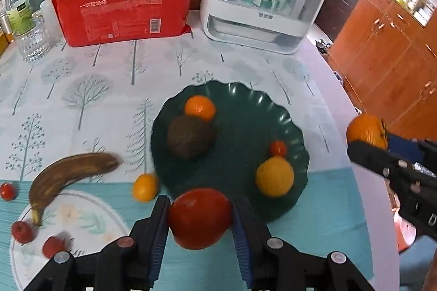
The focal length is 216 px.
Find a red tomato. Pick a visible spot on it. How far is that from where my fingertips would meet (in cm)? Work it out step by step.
Where the fingertips would meet: at (196, 204), depth ≈ 13.1 cm
Red tomato: at (200, 218), depth ≈ 10.1 cm
Ahead = object depth - fingertip depth = 10.1 - 13.1 = -3.0 cm
Right of the fingertips ≈ 0.2 cm
Down from the fingertips ≈ 0.0 cm
Distance = √(ahead² + right² + down²) = √((-3.0)² + 0.2² + 0.0²) = 3.0 cm
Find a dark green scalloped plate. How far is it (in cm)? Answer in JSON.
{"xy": [282, 121], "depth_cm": 34.0}
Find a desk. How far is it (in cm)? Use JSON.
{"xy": [22, 106], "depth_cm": 30.9}
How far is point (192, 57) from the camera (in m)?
0.416
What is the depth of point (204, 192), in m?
0.109
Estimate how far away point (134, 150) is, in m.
0.303
